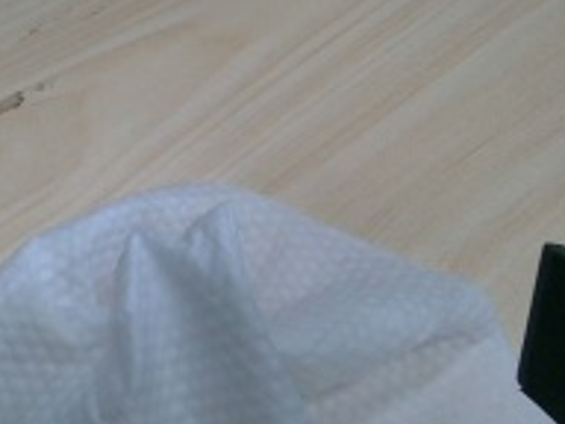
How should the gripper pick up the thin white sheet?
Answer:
Pinch a raised fold gently
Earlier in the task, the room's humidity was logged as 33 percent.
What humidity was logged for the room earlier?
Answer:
The room's humidity was logged as 33 percent.
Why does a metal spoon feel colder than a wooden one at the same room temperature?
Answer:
Metal conducts heat away from your hand faster than wood does.
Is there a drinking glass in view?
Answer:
No
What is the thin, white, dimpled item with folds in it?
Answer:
A paper towel or tissue
Estimate how far pixel (469, 192) lies from the tissue seen at (204, 393) in the physical scene. Roughly is fine.
Answer:
97 mm
